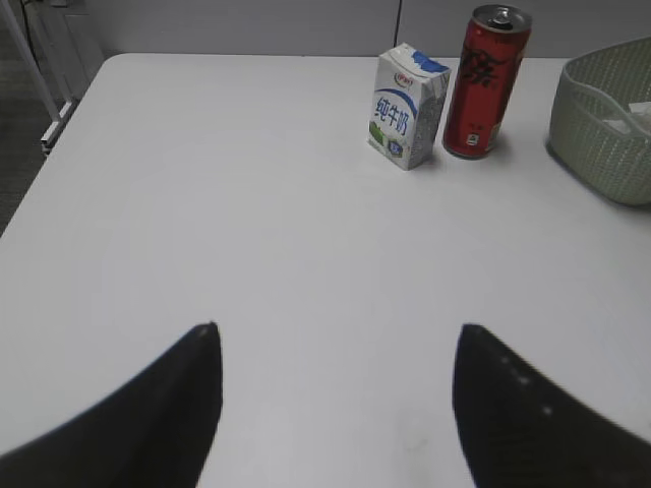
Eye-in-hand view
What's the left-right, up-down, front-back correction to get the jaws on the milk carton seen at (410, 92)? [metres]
0.071 meters to the right, 0.025 meters up, 0.363 meters forward
